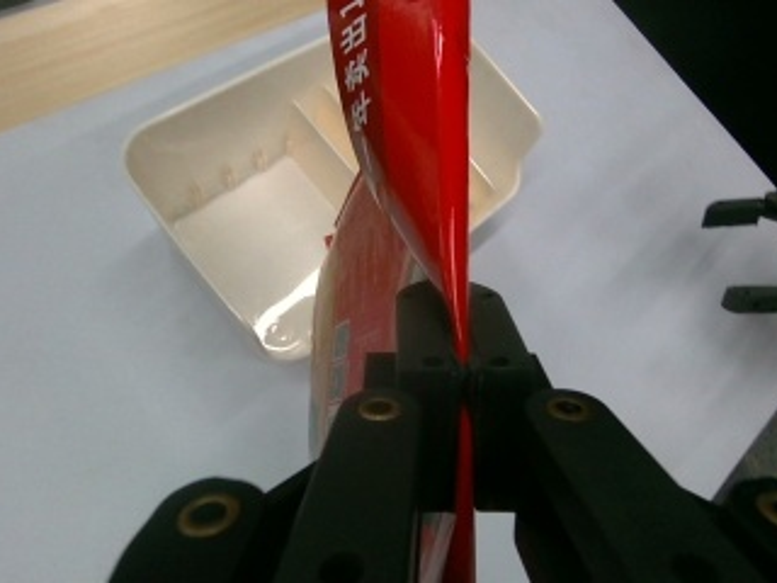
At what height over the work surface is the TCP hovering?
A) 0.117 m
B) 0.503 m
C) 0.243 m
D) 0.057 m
C
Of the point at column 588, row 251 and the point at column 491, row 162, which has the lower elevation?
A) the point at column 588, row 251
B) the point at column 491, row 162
A
